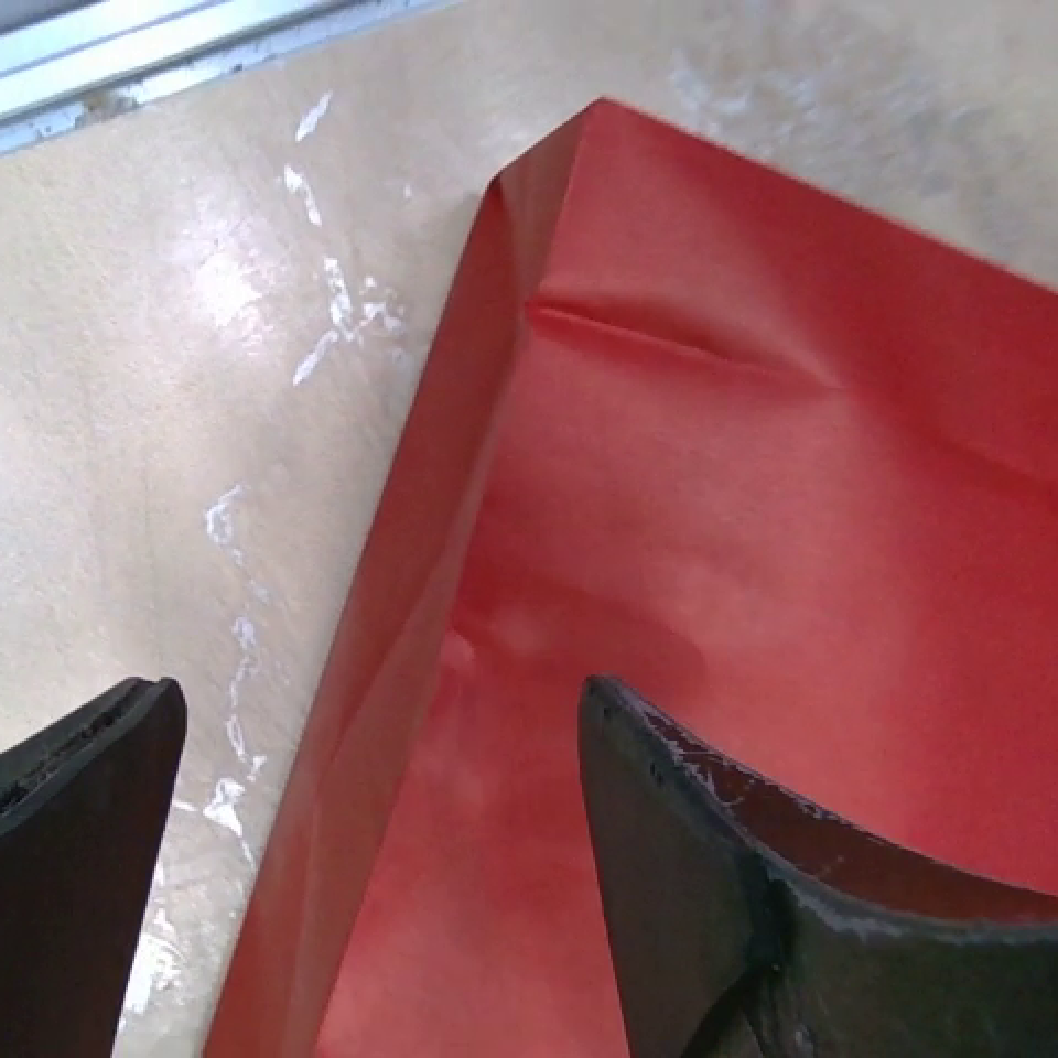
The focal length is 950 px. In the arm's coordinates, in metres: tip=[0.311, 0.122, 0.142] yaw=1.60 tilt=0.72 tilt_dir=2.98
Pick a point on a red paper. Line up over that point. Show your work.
Red paper: pixel (821, 486)
Spot straight below the gripper: (321, 560)
Gap right in the picture ≈ 0.091 m
Gap up in the picture ≈ 0.029 m
Picture right, in the arm's axes = (cos(yaw), sin(yaw)) = (cos(1.60), sin(1.60)) = (-0.029, 1.000)
Picture up, in the arm's axes = (-sin(yaw), cos(yaw)) = (-1.000, -0.029)
Move = gap right × picture right + gap up × picture up = 0.091 × (-0.029, 1.000) + 0.029 × (-1.000, -0.029) = (-0.032, 0.090) m
New position = tip + move = (0.311, 0.122) + (-0.032, 0.090) = (0.279, 0.212) m
Length of the move = √((-0.032)² + 0.090²) = 0.096 m
Lined up before moving (within 0.02 m)? 0.096 ≥ 0.02, so no
